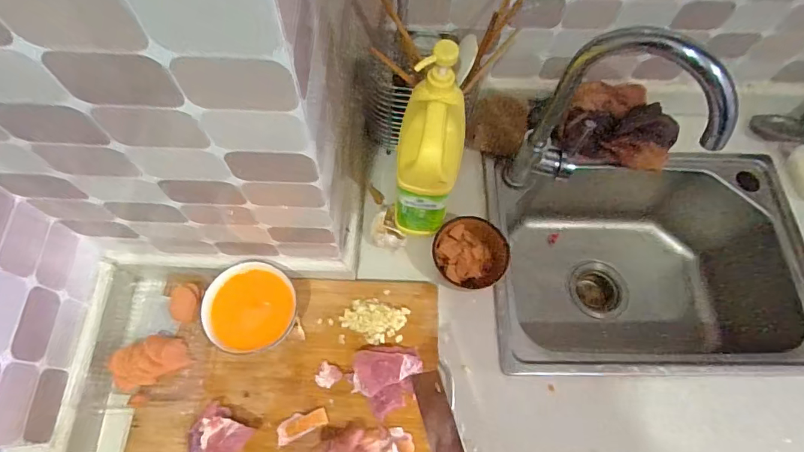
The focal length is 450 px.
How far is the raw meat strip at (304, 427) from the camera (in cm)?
53.9
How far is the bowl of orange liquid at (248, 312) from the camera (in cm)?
56.9
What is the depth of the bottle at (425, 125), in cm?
55.8
